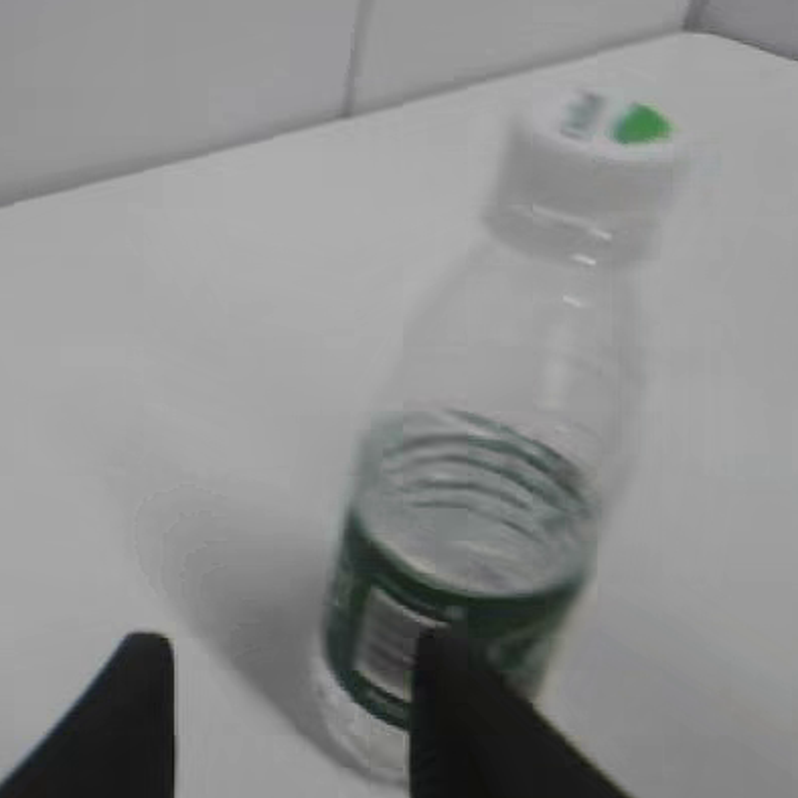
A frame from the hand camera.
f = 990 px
Q1. Fingertips: closer than 3 inches to the cap at column 596, row 161? (Y/N)
A1. N.

Q2. How far away along the pointing direction is the bottle at column 487, row 507 from the gripper fingertips in inches?
A2. About 3.1 inches.

Q3. Does the bottle at column 487, row 507 appear on the right-hand side relative to the gripper? (Y/N)
A3. Y.

